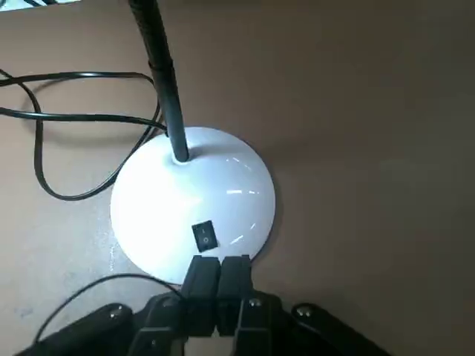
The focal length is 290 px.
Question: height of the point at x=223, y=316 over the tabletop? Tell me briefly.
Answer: The point at x=223, y=316 is 12.6 centimetres above the tabletop.

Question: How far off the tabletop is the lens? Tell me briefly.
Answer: The lens's height over the tabletop is 24.7 centimetres.

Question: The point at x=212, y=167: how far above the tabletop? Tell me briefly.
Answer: Measured up from the tabletop, the point at x=212, y=167 is at 1.8 centimetres.

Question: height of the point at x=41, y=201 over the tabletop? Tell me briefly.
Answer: Relative to the tabletop, the height of the point at x=41, y=201 is 0.0 centimetres.

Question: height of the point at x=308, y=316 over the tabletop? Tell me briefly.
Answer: Relative to the tabletop, the height of the point at x=308, y=316 is 14.5 centimetres.

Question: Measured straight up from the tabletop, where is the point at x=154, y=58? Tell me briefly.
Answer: Relative to the tabletop, the height of the point at x=154, y=58 is 14.0 centimetres.

